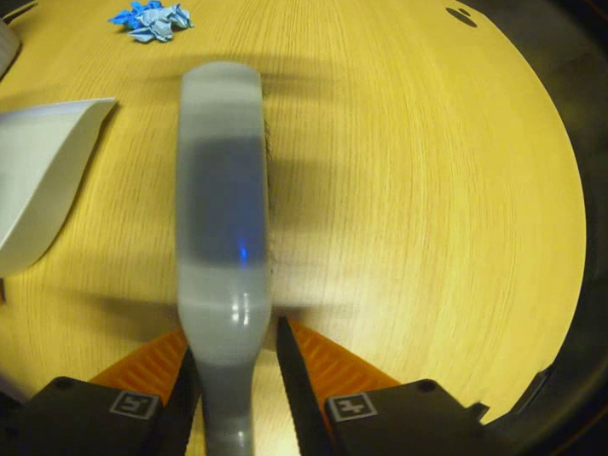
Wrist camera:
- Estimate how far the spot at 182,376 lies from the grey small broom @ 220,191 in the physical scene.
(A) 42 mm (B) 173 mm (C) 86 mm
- C
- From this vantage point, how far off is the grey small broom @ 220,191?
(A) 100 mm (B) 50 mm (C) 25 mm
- A
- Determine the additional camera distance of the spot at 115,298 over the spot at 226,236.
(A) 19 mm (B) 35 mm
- B
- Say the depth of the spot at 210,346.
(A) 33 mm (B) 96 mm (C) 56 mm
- B
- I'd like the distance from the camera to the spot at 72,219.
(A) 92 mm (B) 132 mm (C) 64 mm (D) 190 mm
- B
